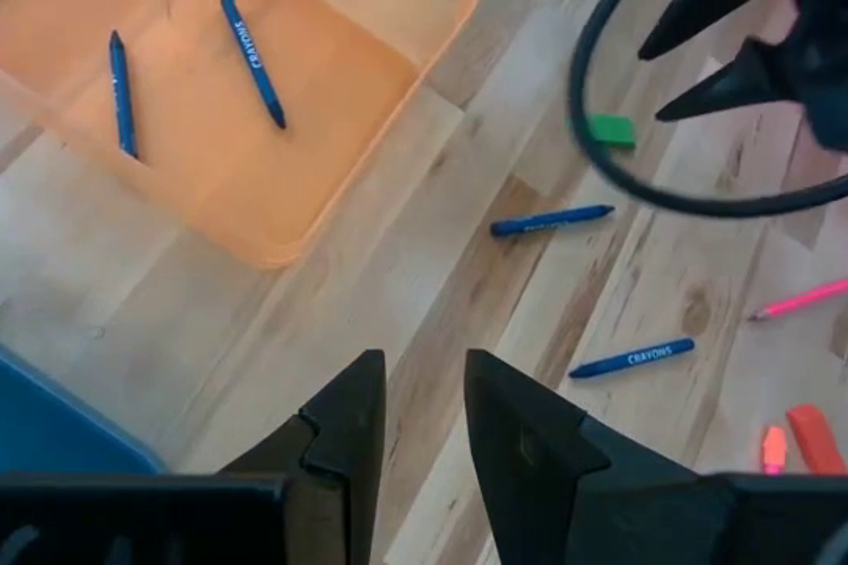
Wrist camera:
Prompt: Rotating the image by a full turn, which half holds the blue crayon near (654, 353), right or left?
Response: right

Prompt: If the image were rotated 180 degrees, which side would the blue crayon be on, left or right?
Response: left

